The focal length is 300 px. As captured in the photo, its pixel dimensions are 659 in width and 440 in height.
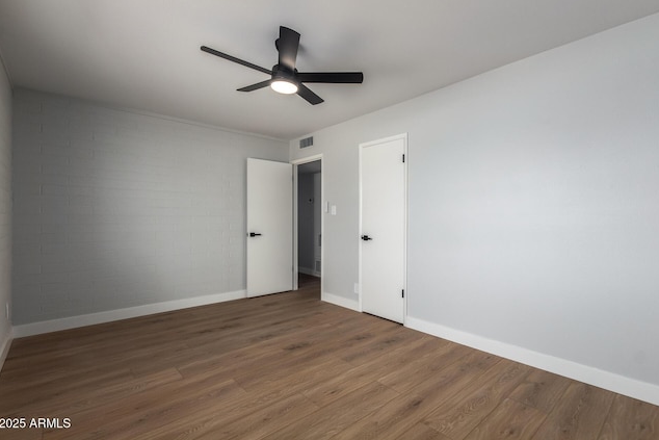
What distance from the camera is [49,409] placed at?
201 cm

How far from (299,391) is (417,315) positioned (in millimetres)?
1754

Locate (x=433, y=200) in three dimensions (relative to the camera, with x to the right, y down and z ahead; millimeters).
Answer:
(1146, -216, 3318)

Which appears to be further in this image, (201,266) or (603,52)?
(201,266)

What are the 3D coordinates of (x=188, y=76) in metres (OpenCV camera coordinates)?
(-1.40, -1.42, 2.99)

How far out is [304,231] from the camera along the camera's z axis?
7.26 m

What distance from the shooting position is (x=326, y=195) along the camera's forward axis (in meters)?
4.67

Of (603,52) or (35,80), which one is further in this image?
(35,80)

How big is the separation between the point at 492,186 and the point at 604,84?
3.48ft

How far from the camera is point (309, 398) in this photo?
6.96 feet

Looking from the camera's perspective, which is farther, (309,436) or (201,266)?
(201,266)

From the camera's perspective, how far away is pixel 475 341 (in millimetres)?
2961

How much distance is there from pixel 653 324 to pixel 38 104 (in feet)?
19.5

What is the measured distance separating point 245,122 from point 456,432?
424 cm

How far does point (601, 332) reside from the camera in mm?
2285

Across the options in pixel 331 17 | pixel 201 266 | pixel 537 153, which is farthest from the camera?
pixel 201 266

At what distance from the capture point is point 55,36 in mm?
2346

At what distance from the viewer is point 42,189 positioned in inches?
132

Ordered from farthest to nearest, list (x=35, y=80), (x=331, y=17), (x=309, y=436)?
(x=35, y=80), (x=331, y=17), (x=309, y=436)

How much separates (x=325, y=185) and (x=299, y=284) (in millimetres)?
2229

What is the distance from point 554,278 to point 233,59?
120 inches

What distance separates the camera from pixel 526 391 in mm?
2226

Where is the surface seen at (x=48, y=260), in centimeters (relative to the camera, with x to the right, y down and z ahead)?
(-315, 45, 338)
